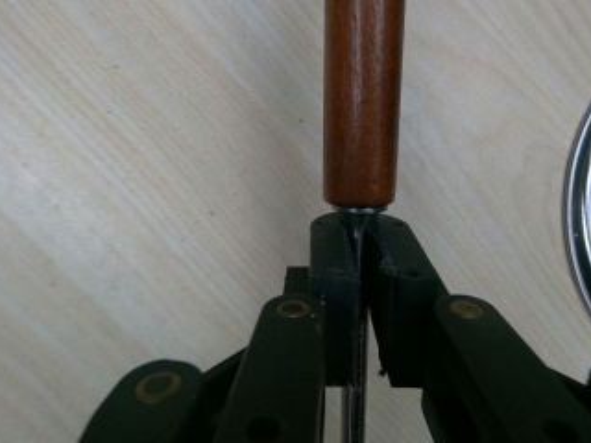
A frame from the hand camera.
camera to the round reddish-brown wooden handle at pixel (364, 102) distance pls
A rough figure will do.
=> 3 inches.
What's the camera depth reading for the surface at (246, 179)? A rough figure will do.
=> 5 inches.
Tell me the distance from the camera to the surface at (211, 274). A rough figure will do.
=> 5 inches.
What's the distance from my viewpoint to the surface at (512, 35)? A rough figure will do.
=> 6 inches.
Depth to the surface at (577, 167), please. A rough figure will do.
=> 6 inches.
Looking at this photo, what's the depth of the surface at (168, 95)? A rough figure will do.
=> 5 inches.
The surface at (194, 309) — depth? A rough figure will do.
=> 5 inches.
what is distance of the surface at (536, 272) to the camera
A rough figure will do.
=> 6 inches.
